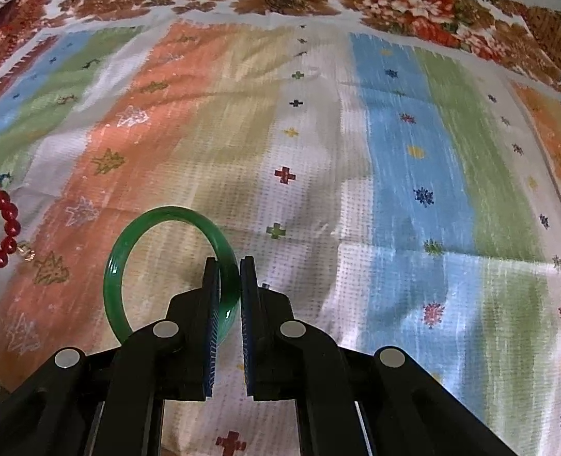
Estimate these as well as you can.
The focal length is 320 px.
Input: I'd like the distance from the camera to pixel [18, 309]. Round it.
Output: 8 in
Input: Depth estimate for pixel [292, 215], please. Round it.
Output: 11 in
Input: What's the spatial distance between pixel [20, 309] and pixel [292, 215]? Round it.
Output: 10 in
